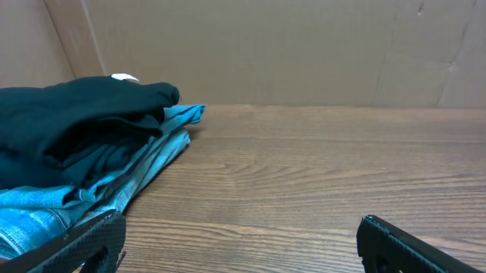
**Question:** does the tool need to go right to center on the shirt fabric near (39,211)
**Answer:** no

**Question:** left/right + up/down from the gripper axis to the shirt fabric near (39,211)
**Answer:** left: 19.0 cm and down: 9.1 cm

